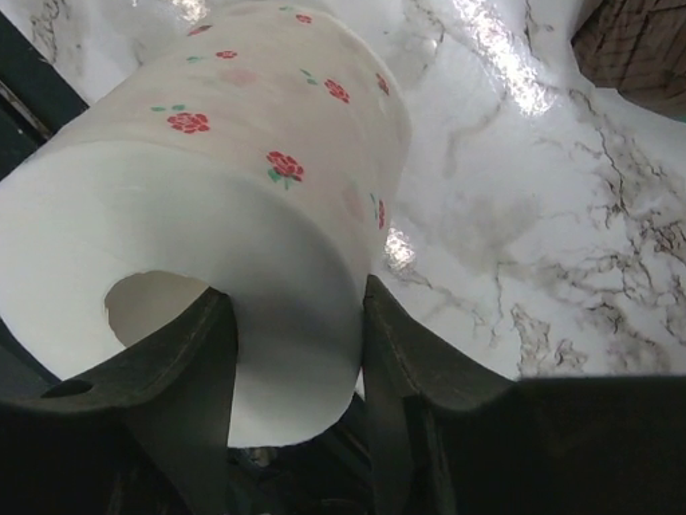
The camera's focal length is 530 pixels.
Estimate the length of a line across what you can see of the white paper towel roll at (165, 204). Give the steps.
Physical span: about 9.0 cm
Edge pixels: (14, 171), (380, 251)
Span in the image = sqrt((380 - 14)^2 + (251 - 171)^2) = 375 px
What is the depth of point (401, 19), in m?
0.238
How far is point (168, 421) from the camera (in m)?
0.073
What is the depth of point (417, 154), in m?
0.267
